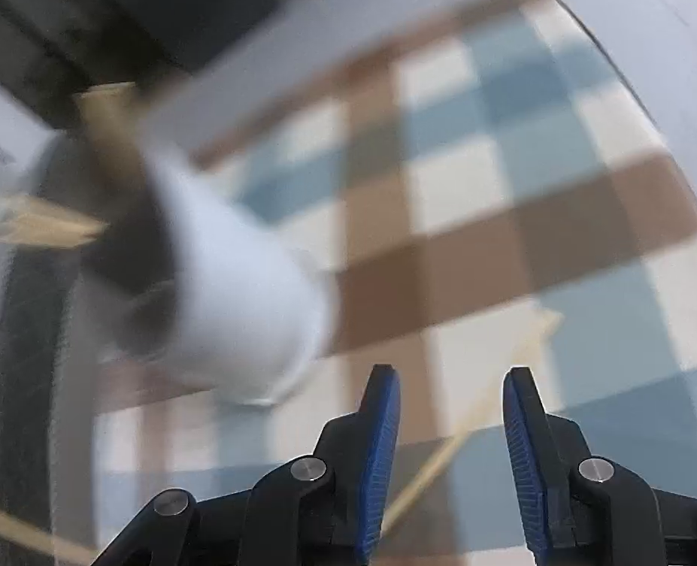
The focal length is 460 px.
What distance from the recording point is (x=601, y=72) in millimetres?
256

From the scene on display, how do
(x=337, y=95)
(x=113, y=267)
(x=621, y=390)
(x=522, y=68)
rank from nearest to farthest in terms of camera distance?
(x=621, y=390) → (x=113, y=267) → (x=522, y=68) → (x=337, y=95)

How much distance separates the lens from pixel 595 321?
0.204m

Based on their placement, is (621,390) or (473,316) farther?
(473,316)

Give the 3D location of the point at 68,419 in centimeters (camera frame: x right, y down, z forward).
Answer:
(-51.8, 24.3, 70.0)

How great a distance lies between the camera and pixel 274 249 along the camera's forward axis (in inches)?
11.69

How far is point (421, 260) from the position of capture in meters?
0.281

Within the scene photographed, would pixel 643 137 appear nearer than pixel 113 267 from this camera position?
Yes

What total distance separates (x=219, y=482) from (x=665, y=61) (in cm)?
87.3

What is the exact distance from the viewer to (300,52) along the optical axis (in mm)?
1304

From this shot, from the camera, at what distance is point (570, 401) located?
0.646 feet

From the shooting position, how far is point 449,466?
0.724 feet

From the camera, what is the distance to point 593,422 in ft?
0.612

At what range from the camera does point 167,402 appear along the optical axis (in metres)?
0.381

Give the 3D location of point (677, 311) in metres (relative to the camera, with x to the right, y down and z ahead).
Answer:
(0.155, 0.016, 0.179)

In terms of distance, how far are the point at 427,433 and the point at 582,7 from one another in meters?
0.936

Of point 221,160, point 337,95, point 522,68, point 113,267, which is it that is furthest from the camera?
point 221,160

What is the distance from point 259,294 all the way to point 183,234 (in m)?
0.059

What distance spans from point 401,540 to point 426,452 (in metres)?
0.051

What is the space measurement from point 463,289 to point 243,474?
0.197 meters

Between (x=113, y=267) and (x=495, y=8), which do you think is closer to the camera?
(x=113, y=267)

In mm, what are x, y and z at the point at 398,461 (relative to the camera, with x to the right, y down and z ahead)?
(24, 97, 238)

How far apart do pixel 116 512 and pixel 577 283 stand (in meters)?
0.452
